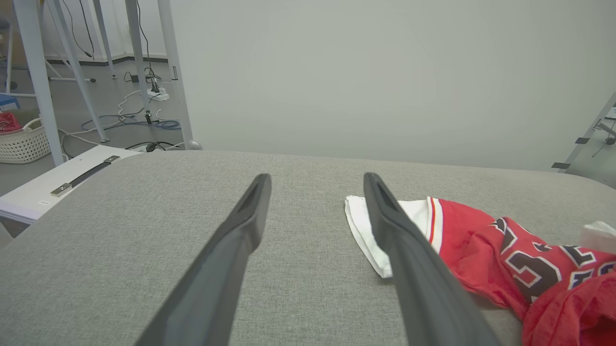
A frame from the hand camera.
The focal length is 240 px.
Could you estimate how far the garment near 481,240 is from the camera?
Answer:
9.5 inches
How far does the camera sit from the surface at 262,109?
Answer:
25.3 inches
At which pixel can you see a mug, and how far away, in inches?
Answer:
not in this picture
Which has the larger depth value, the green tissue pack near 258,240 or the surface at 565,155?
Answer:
not found
